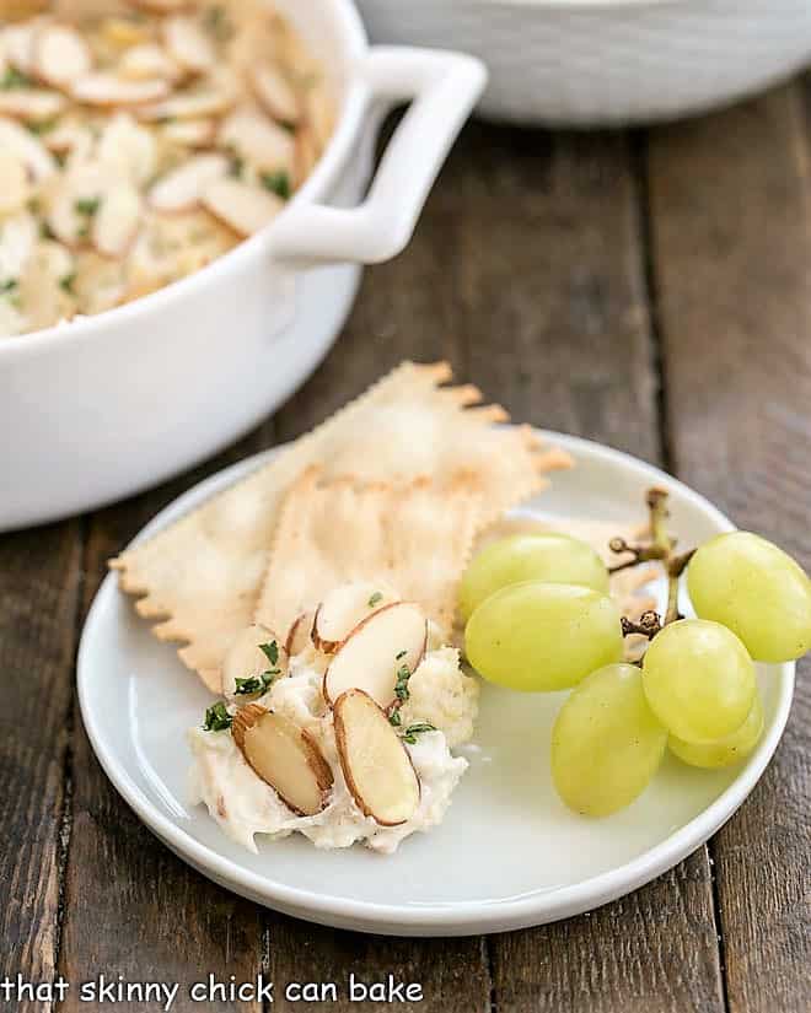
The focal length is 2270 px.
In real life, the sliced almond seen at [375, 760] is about 2.5 centimetres long.
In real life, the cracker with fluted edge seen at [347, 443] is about 8.6 centimetres long.
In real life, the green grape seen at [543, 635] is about 2.9 centimetres long.
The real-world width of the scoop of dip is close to 5.1 centimetres.
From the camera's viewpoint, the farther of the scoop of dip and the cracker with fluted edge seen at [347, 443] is the cracker with fluted edge.
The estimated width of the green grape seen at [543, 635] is 2.0 centimetres.
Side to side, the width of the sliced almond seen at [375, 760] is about 1.1 centimetres.
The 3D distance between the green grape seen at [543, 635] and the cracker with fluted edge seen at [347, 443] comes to 8.8 centimetres.
